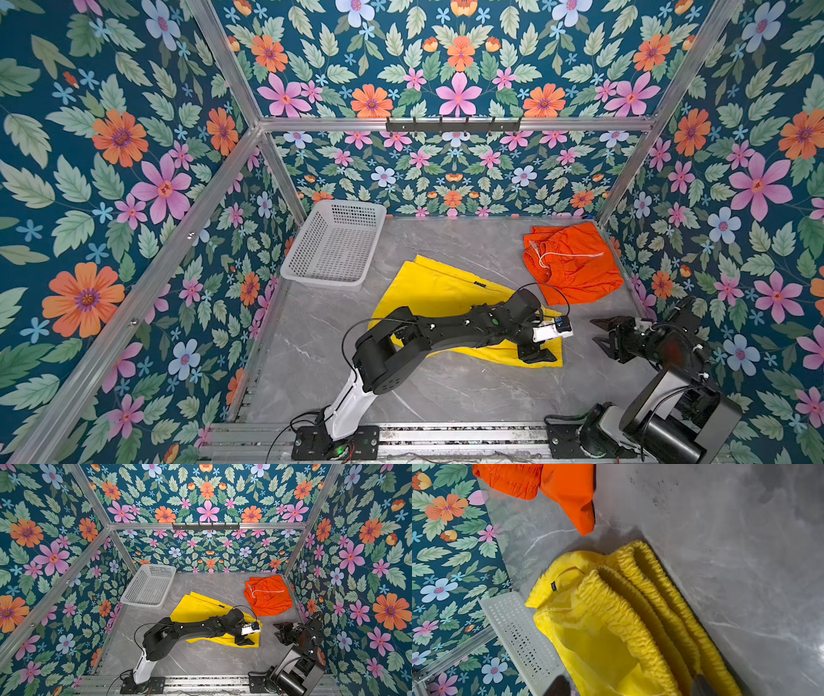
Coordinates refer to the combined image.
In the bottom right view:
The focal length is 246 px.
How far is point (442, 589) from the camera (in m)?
0.710
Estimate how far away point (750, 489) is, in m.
0.114
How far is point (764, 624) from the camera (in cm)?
14.2
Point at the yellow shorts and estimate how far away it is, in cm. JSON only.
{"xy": [621, 658], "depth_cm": 17.8}
